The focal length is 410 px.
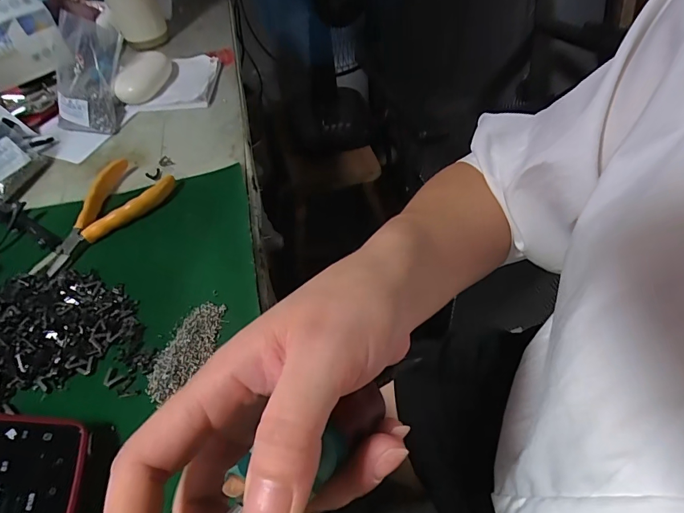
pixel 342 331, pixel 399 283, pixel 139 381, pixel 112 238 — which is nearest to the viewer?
pixel 342 331

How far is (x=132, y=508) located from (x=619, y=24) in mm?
1818

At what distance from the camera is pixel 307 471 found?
12.5cm

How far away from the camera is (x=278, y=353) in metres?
0.149

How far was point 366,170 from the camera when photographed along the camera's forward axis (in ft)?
3.278

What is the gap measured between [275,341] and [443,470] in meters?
0.373

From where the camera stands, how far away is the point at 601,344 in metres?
0.190

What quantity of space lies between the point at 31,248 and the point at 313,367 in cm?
38.5

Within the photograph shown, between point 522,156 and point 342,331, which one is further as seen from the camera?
point 522,156

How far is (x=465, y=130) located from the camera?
144.1cm

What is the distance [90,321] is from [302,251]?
0.818 metres

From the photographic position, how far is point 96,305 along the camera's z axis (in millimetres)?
335

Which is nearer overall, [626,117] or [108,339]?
[626,117]

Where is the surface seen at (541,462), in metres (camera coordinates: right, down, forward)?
(0.106, 0.109, 0.221)

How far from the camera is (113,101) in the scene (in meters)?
0.518

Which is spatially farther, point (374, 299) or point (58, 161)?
point (58, 161)

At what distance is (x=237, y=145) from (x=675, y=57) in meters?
0.393

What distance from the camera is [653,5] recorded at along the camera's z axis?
0.216 meters

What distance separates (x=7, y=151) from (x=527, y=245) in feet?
1.690

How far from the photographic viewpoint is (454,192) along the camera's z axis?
0.288 metres

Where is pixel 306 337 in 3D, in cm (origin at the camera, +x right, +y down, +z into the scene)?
(-1.2, 2.7, 13.9)

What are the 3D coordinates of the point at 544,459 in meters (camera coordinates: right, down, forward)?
(0.106, 0.106, 0.217)

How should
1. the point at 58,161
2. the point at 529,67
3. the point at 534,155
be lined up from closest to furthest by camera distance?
the point at 534,155 < the point at 58,161 < the point at 529,67
